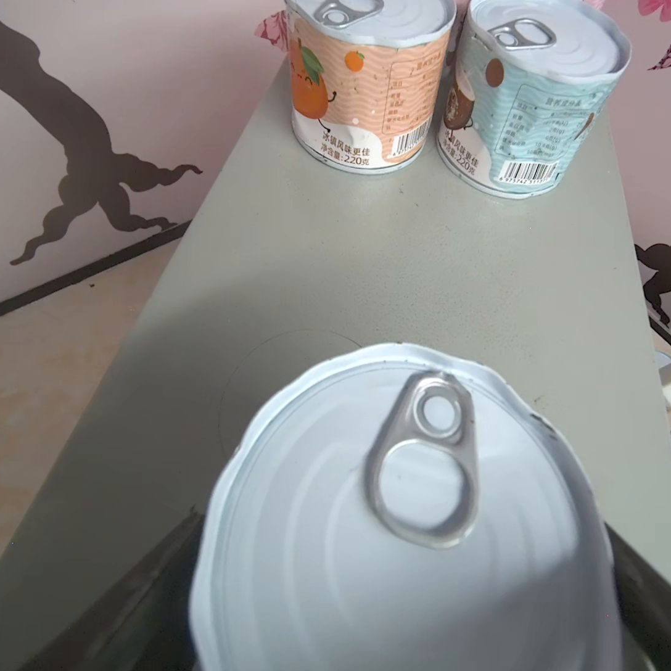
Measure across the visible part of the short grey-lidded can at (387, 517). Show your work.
Real size ≈ 7.2 cm
Edges: (206, 517), (600, 517)
Size in pixels = 600 − 206 = 394 px
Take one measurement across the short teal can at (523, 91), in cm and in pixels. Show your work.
Real size ≈ 6.9 cm
Edges: (458, 56), (590, 127)
Size in pixels = √((590 − 458)² + (127 − 56)²) = 150 px
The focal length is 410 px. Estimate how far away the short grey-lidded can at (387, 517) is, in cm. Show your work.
Distance = focal length × real size ÷ size in pixels = 410 × 7.2 ÷ 394 = 7.5 cm
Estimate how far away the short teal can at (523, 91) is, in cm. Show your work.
Distance = focal length × real size ÷ size in pixels = 410 × 6.9 ÷ 150 = 18.9 cm
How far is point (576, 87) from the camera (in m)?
0.172
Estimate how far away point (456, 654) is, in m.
0.066
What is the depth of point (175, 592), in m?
0.078
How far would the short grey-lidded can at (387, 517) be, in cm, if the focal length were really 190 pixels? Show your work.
Distance = focal length × real size ÷ size in pixels = 190 × 7.2 ÷ 394 = 3.5 cm
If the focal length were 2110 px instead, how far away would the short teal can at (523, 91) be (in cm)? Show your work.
Distance = focal length × real size ÷ size in pixels = 2110 × 6.9 ÷ 150 = 97.1 cm
